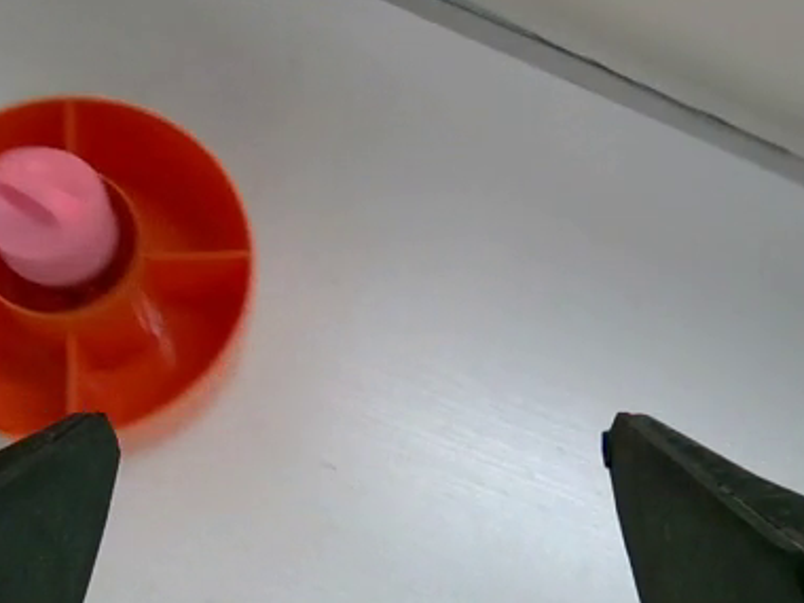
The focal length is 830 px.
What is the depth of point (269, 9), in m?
0.483
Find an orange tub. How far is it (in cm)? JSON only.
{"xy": [166, 367], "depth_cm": 36.8}
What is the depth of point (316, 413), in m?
0.430
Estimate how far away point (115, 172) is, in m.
0.365
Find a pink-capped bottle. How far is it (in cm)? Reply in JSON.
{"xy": [45, 214], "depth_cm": 27.4}
